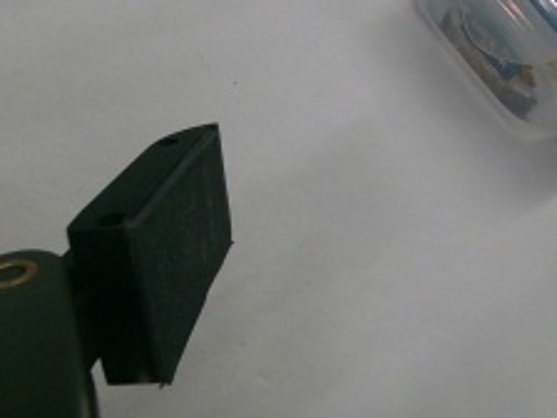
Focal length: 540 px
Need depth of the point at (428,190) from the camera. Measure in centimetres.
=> roughly 17.8 cm
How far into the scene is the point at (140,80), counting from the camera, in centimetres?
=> roughly 17.2 cm
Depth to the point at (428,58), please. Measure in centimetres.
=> roughly 20.3 cm
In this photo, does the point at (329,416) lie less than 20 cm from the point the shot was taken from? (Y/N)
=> Y
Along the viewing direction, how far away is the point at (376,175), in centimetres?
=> roughly 17.6 cm
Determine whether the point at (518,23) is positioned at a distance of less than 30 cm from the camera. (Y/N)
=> Y
